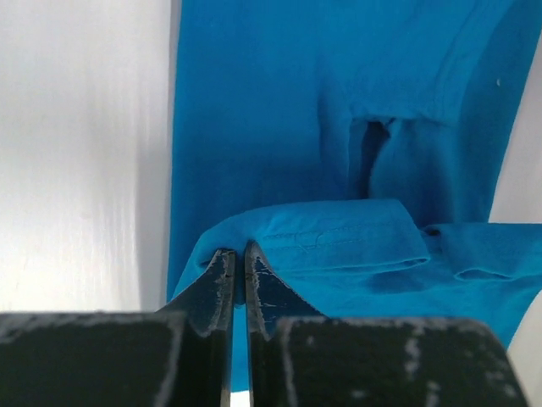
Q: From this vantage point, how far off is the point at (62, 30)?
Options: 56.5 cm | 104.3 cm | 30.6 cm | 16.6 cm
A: 16.6 cm
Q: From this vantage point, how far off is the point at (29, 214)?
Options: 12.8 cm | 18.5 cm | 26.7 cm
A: 18.5 cm
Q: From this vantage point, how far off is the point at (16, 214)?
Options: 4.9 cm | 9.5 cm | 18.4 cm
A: 18.4 cm
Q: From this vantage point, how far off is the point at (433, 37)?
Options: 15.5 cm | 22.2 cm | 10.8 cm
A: 22.2 cm
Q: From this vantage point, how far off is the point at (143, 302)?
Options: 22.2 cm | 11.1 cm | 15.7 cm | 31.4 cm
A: 22.2 cm
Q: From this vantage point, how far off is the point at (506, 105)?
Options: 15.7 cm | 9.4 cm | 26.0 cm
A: 26.0 cm
